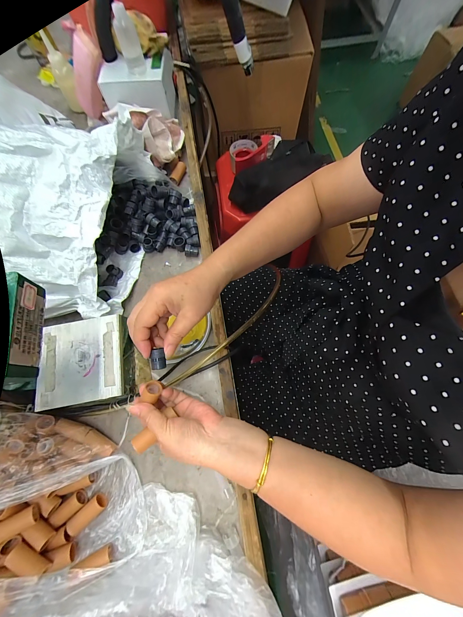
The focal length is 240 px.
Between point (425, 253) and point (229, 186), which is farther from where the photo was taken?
point (229, 186)

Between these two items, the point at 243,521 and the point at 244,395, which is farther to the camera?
the point at 244,395

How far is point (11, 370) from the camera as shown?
0.624ft

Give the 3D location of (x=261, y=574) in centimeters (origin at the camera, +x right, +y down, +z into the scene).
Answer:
(3.4, 30.8, 27.5)

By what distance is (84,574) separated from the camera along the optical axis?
28.0 centimetres

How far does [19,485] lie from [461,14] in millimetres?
2861

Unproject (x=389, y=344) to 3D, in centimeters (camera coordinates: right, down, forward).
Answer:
(12.4, 2.8, 18.6)

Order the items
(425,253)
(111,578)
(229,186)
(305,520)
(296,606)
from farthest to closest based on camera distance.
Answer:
1. (229,186)
2. (296,606)
3. (111,578)
4. (305,520)
5. (425,253)

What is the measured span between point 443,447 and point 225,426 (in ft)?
0.62

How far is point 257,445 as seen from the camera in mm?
258

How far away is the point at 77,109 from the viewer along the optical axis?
23.66 inches

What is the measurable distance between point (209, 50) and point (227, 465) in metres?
0.91

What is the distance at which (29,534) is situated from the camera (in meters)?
0.29

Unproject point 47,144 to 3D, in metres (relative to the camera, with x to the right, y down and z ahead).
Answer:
(-0.262, -0.235, 0.339)

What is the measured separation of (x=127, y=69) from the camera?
48.2 centimetres

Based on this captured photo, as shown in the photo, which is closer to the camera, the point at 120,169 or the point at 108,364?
the point at 108,364

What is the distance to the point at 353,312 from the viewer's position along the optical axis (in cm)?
29.1

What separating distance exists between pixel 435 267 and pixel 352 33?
244.9 centimetres

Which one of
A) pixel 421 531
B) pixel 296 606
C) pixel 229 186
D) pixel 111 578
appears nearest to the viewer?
pixel 421 531

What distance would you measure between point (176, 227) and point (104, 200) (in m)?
0.13

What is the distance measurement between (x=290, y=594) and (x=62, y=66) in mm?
1268

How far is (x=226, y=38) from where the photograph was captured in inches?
23.78

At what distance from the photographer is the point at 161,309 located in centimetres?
25.9
